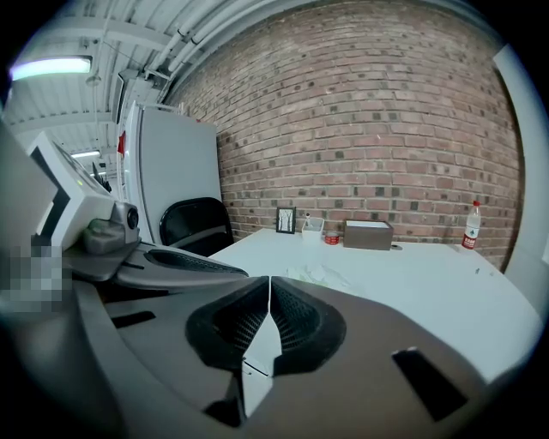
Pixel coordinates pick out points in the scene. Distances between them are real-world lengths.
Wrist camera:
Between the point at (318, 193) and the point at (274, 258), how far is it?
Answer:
Around 387 millimetres
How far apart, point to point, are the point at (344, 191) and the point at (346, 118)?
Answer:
Around 352 millimetres
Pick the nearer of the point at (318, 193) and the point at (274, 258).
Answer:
The point at (274, 258)
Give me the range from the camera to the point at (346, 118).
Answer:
Around 471 millimetres
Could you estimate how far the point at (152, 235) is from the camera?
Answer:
Around 494 millimetres
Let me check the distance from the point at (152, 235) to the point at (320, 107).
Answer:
Around 1044 millimetres
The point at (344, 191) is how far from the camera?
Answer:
Around 566 millimetres
